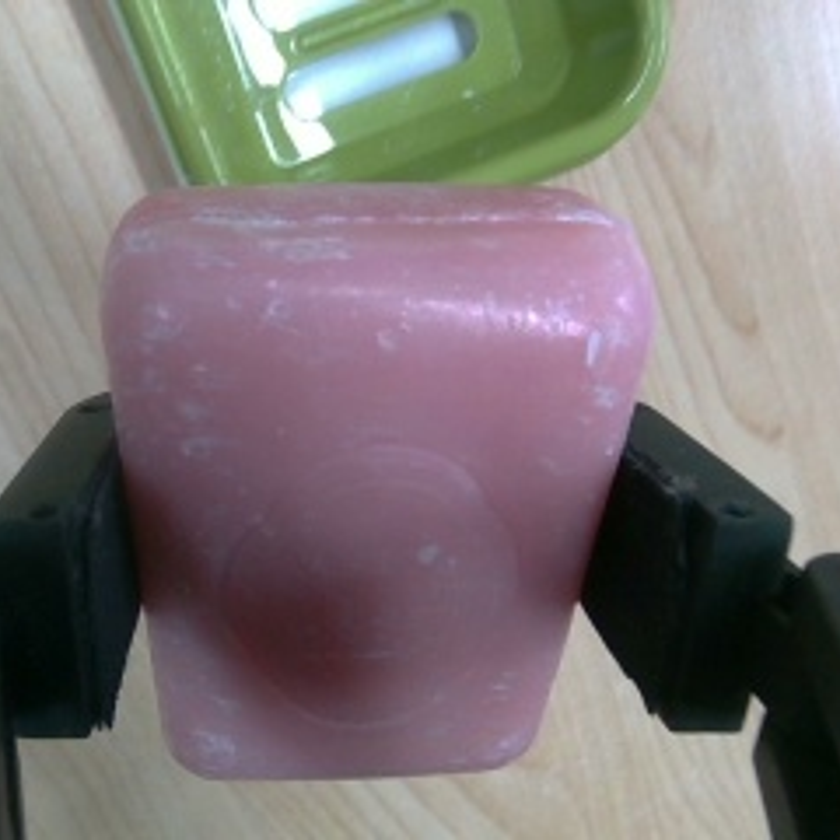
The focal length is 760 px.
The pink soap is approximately 0.046 metres in width.
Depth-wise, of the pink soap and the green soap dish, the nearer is the pink soap.
